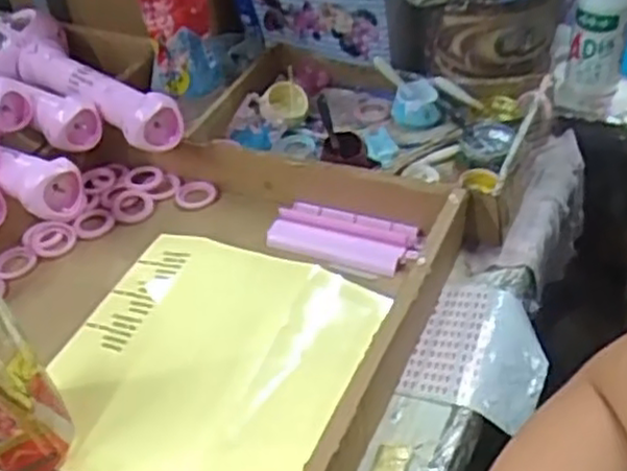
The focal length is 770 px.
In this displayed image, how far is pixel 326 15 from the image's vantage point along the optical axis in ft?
2.59

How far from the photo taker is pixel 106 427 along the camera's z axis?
50.9cm

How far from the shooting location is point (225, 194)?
0.70 m

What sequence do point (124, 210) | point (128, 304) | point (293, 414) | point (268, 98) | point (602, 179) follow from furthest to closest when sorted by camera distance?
point (602, 179) → point (268, 98) → point (124, 210) → point (128, 304) → point (293, 414)

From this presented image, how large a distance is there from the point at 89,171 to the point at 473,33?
0.39 metres

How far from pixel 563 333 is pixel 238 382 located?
614mm

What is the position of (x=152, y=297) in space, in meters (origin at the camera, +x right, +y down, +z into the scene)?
(-0.124, 0.047, 0.590)

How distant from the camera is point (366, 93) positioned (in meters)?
0.82

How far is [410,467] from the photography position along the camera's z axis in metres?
0.48

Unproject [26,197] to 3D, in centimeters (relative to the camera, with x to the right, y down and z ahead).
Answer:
(-22.4, -2.9, 59.2)

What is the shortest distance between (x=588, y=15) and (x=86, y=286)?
519mm

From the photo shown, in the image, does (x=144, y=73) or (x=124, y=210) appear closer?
(x=124, y=210)

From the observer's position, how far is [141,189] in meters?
0.70

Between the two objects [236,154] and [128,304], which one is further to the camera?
[236,154]

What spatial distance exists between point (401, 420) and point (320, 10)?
448 mm

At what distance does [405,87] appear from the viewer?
0.76 metres

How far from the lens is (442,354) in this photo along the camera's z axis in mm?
546

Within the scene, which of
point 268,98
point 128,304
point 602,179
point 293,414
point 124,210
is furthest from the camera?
point 602,179

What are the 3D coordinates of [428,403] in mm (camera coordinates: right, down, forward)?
(75, 111, 516)

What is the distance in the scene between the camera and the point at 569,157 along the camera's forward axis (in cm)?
69.9

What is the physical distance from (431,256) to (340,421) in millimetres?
150

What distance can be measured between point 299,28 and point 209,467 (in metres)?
0.49

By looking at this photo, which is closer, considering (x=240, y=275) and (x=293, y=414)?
(x=293, y=414)
